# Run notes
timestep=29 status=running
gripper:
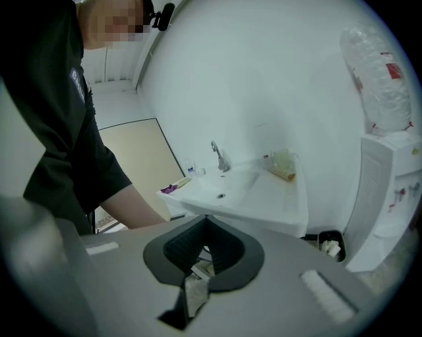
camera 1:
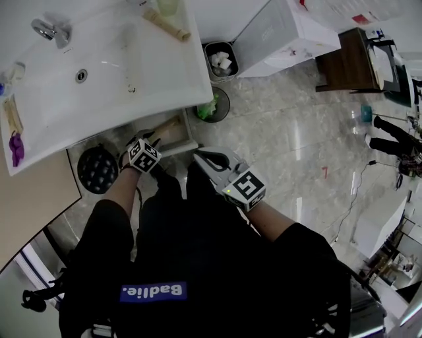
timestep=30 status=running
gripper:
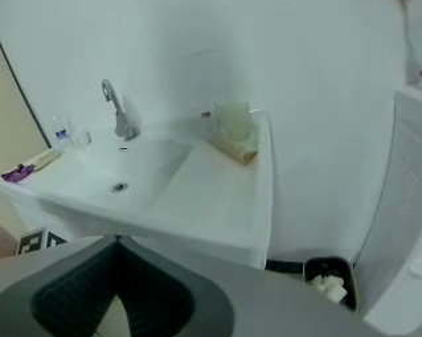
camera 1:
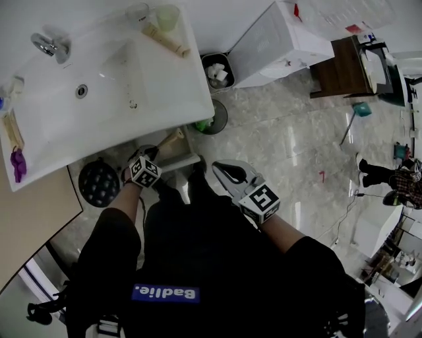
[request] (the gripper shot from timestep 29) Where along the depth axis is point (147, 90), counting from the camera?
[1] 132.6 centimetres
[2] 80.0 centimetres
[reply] [1] 132.6 centimetres
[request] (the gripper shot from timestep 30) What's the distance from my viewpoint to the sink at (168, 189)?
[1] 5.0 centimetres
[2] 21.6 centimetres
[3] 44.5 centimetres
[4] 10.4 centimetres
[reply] [3] 44.5 centimetres
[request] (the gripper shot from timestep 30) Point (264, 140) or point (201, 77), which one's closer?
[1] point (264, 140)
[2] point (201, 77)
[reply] [1] point (264, 140)
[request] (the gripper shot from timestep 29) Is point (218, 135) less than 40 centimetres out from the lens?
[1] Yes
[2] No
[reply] [2] No
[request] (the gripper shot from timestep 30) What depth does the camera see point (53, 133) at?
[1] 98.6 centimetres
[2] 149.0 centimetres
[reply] [1] 98.6 centimetres
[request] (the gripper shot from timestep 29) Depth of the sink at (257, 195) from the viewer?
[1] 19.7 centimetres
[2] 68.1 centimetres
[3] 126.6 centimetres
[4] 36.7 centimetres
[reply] [4] 36.7 centimetres
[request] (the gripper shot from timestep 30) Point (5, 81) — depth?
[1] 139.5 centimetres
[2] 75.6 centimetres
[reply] [2] 75.6 centimetres
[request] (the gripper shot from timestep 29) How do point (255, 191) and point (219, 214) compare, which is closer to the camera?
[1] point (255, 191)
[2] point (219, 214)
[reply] [2] point (219, 214)
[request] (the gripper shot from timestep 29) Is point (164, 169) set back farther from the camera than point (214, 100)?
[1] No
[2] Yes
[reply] [2] Yes
